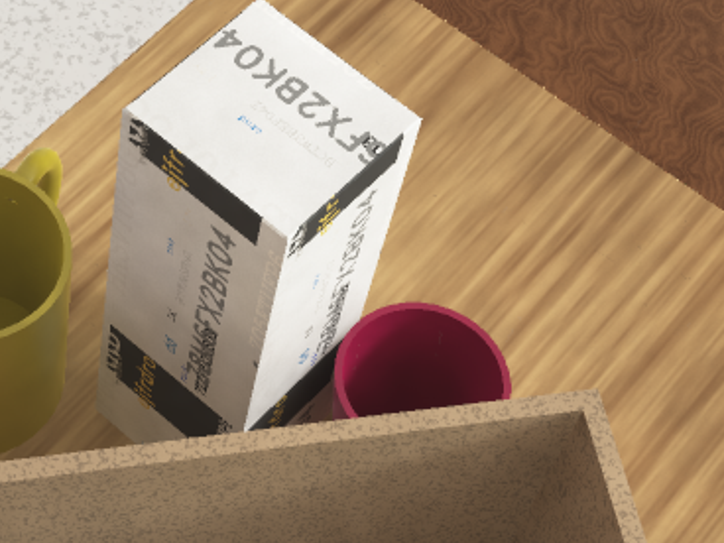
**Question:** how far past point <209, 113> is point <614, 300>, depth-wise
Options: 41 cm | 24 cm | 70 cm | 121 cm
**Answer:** 24 cm

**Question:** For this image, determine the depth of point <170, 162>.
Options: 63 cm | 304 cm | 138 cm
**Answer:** 63 cm

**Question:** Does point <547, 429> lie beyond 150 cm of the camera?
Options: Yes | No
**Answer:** No

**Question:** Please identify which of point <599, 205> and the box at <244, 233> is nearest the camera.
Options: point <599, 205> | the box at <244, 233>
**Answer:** the box at <244, 233>

